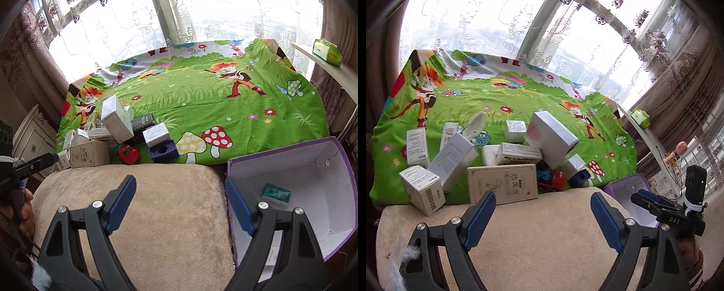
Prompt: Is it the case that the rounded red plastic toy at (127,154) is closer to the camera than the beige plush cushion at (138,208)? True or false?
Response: False.

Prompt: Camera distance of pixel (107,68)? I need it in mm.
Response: 639

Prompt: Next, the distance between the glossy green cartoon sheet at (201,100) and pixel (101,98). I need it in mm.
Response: 463

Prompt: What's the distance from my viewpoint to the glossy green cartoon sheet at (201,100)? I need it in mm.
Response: 342

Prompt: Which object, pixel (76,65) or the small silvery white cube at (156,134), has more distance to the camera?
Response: pixel (76,65)

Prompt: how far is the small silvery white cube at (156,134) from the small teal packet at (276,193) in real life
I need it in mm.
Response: 284

